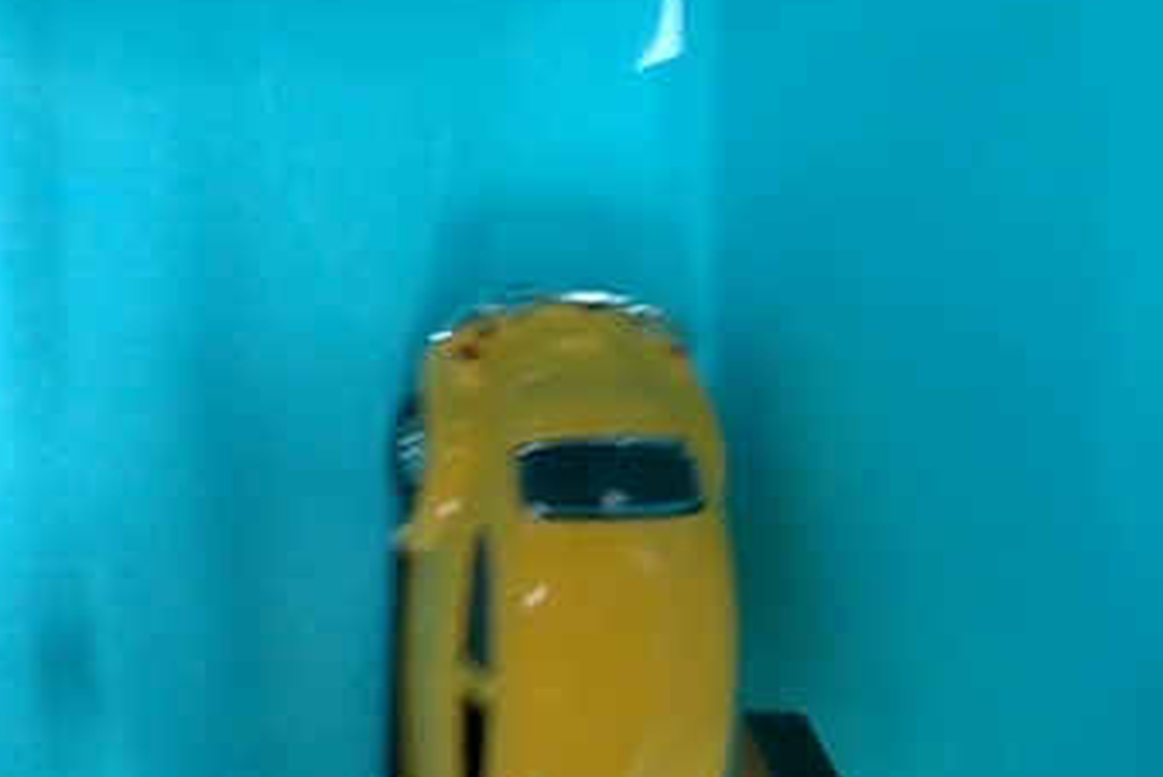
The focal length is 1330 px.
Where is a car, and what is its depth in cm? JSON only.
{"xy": [569, 720], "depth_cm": 17.3}
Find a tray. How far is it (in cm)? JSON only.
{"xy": [973, 83], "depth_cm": 14.7}
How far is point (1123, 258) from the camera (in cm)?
12.7
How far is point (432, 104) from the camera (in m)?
0.199
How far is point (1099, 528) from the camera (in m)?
0.132
